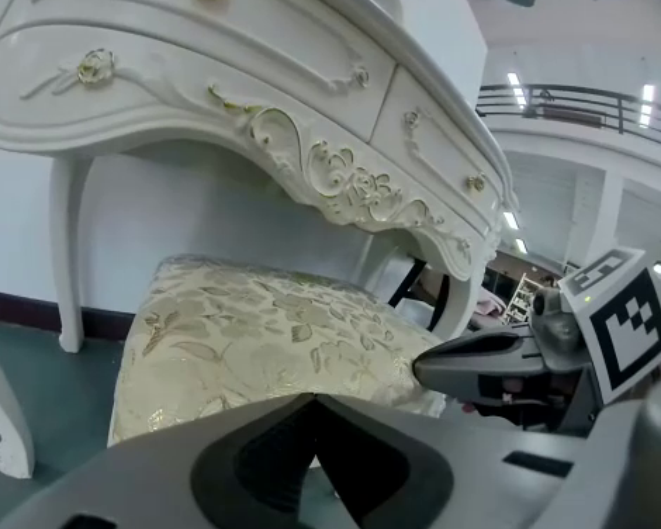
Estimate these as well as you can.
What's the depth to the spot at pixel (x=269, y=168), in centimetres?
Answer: Its depth is about 18.4 cm.
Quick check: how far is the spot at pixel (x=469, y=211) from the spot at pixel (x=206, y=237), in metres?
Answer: Roughly 0.625 m.
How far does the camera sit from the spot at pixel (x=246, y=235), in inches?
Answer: The camera is 23.9 in from the spot at pixel (x=246, y=235).
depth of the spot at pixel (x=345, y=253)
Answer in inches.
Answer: It's about 32.1 in away.
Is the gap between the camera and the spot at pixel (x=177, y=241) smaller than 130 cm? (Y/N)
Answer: Y
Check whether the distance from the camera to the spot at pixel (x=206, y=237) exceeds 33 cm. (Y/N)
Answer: Y
